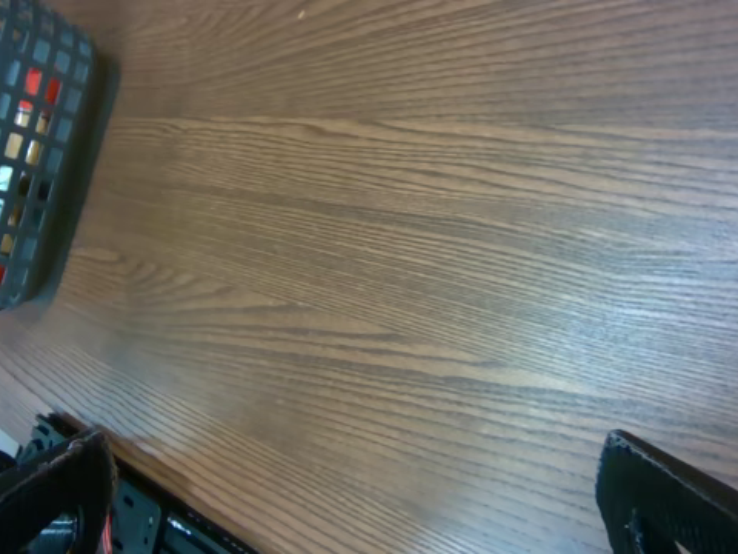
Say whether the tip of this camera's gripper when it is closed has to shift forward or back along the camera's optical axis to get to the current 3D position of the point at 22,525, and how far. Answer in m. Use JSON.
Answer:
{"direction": "back", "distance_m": 0.026}

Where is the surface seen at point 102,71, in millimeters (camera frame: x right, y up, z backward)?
(-326, 251, -593)

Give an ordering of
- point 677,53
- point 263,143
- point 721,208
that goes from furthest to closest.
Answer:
point 263,143 > point 677,53 > point 721,208

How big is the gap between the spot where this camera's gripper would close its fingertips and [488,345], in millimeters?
259

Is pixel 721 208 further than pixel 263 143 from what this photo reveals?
No

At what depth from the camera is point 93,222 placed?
598 mm

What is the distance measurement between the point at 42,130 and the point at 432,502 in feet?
1.842

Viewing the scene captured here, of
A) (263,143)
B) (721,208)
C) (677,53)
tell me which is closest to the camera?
(721,208)

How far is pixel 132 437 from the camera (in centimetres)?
50.4

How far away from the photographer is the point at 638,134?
0.313m

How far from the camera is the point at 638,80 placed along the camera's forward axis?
31.7 centimetres

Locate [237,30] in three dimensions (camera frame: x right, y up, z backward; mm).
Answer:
(-139, 261, -518)

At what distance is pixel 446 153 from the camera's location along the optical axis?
37.6 cm

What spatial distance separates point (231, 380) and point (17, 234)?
0.330 m

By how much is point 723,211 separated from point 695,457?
0.138 metres

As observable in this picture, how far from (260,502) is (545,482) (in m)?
0.233

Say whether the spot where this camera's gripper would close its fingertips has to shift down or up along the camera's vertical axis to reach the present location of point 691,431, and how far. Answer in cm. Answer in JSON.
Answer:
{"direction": "down", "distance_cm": 5.1}

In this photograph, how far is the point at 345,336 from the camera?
1.301 ft

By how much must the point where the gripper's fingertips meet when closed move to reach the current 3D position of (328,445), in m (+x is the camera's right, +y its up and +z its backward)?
(-0.029, -0.097, -0.294)

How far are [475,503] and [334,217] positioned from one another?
0.239 m

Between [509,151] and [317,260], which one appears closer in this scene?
[509,151]

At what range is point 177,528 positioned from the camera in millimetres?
429

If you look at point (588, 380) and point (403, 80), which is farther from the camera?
point (403, 80)

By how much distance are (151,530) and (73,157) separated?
43.2 centimetres

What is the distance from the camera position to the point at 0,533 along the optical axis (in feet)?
0.212

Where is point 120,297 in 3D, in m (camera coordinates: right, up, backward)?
(-0.279, -0.023, -0.549)

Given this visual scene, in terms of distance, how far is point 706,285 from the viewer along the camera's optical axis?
0.284m
